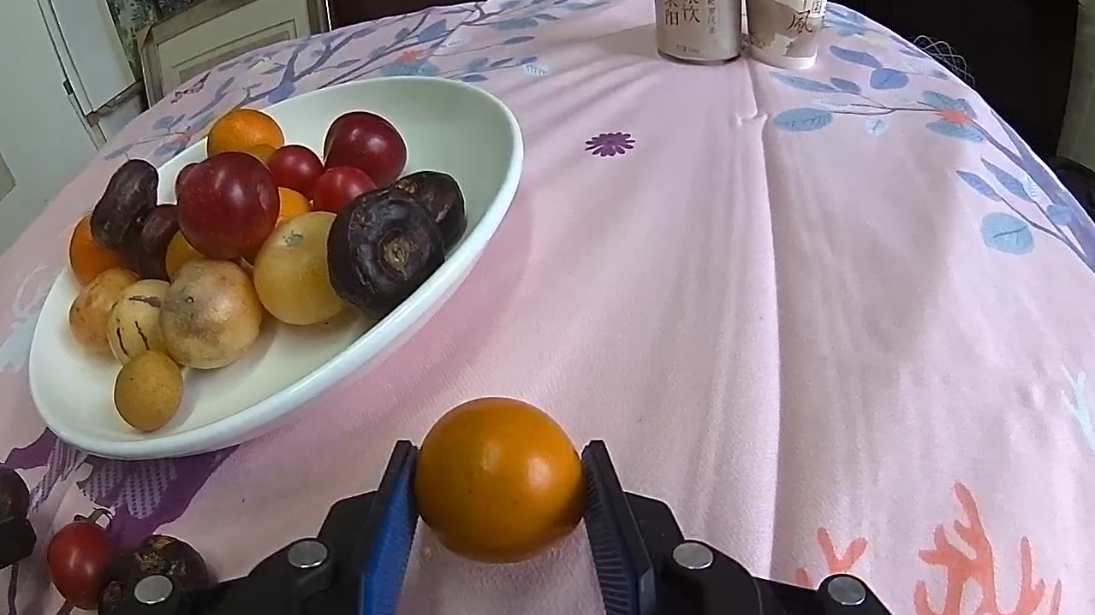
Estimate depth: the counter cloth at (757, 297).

16.8 cm

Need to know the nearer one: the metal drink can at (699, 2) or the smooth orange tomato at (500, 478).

the smooth orange tomato

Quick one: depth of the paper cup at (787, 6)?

26.7 cm

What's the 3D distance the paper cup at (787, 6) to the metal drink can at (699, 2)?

6.2 cm

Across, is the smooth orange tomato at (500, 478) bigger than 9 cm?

nope

